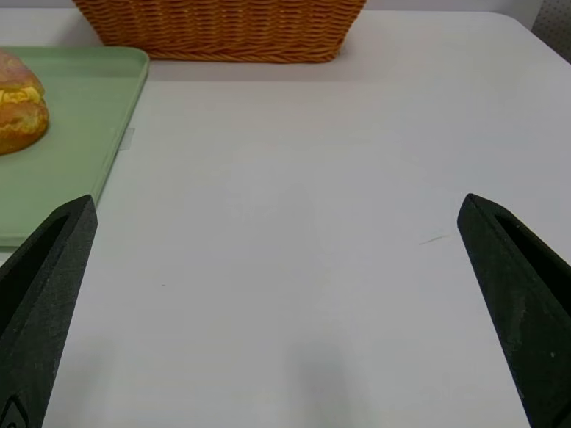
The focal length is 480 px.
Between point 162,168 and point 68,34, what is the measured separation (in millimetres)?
273

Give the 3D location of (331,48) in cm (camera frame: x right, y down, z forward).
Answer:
(4.0, -15.1, 44.9)

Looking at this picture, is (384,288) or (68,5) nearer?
(384,288)

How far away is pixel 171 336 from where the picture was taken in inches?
8.57

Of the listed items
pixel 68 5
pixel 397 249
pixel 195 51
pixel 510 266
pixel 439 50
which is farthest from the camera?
pixel 68 5

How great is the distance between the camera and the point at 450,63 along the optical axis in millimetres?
480

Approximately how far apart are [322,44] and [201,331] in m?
0.315

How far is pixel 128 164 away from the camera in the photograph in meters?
0.321

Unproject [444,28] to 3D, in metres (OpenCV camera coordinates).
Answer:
(0.174, -0.205, 0.554)

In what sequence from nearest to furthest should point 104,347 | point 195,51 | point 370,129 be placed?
point 104,347 → point 370,129 → point 195,51

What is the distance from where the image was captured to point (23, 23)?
505 millimetres

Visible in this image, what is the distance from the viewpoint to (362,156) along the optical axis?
34.6cm

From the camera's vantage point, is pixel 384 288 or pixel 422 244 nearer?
pixel 384 288

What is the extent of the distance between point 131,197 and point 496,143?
0.875 ft

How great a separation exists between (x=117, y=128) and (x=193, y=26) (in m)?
0.131

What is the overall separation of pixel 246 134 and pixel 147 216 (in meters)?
0.112

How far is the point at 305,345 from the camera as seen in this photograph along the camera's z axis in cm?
22.1

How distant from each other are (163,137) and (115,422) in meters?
0.218

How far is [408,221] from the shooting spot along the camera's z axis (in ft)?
0.969

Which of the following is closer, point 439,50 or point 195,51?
point 195,51

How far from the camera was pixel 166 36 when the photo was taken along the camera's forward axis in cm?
43.1

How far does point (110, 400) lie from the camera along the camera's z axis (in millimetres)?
191

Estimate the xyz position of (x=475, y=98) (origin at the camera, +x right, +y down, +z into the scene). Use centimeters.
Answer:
(16.0, -9.8, 42.8)
